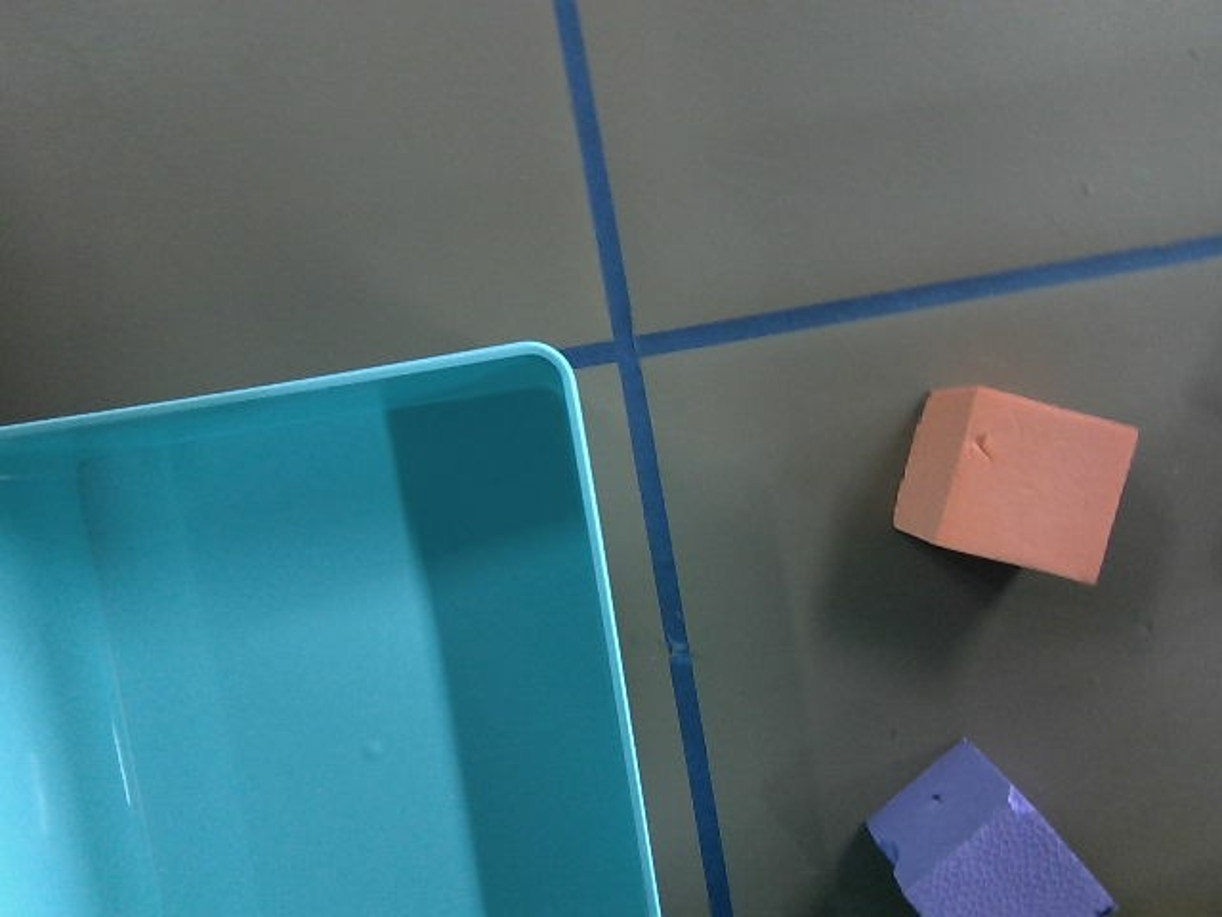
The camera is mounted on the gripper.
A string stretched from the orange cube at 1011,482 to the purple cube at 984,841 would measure 14.0 cm.
